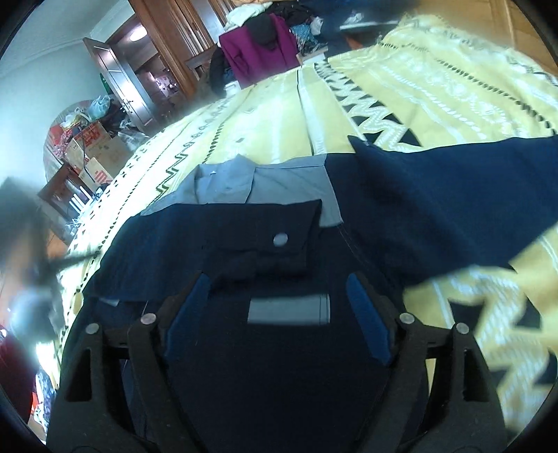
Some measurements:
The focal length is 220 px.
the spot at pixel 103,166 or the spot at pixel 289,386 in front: spot at pixel 289,386
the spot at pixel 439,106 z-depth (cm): 25.9
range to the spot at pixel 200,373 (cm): 15.2
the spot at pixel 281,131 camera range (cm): 41.1
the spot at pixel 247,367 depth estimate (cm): 16.1
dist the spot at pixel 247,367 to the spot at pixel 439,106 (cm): 49.1
